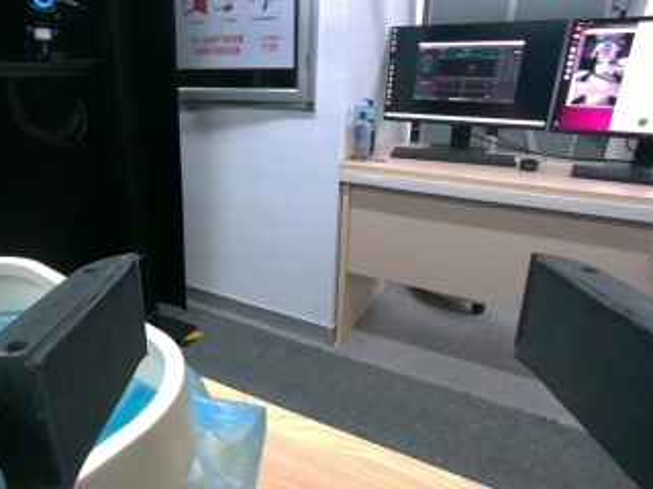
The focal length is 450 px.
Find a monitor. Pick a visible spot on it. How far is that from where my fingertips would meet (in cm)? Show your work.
Where the fingertips would meet: at (327, 270), depth ~ 11.2 cm
Monitor: at (472, 72), depth ~ 159.8 cm
Forward = object depth - fingertip depth = 159.8 - 11.2 = 148.6 cm
Right of the fingertips ~ 64.2 cm
Down from the fingertips ~ -63.1 cm
Straight-line distance = sqrt(forward**2 + right**2 + down**2) = sqrt(148.6**2 + 64.2**2 + (-63.1)**2) = 173.7 cm
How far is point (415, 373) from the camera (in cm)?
160.9
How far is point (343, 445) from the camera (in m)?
0.545
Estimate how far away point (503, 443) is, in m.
1.308
